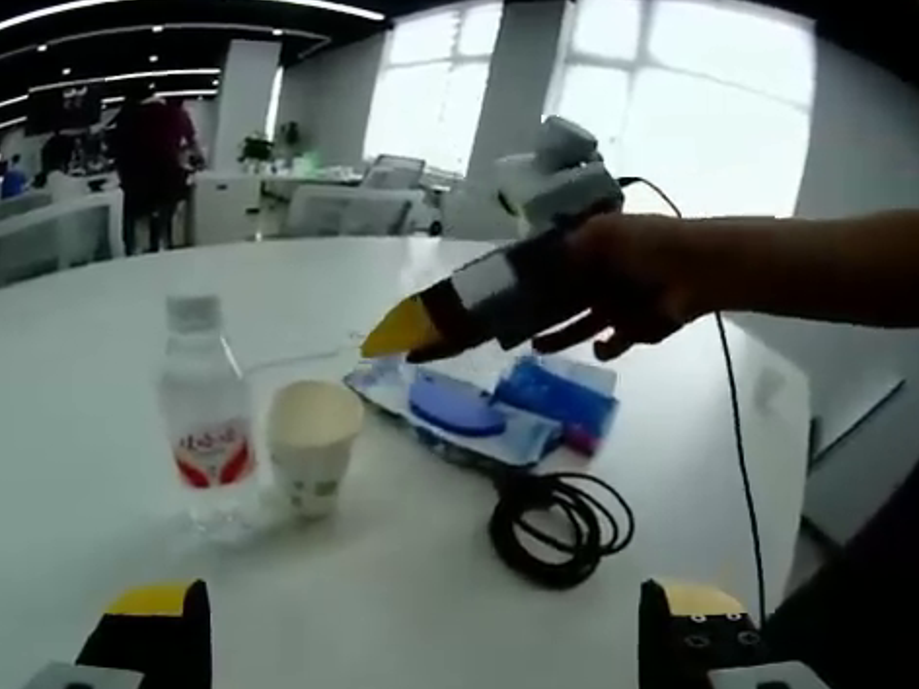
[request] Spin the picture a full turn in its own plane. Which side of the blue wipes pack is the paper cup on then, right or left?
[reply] left
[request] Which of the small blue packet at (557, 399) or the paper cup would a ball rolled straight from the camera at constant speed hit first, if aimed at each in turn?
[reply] the paper cup
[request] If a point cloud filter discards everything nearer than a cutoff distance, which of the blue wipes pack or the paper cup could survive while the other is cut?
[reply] the blue wipes pack
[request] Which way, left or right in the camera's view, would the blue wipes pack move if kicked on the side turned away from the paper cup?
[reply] left
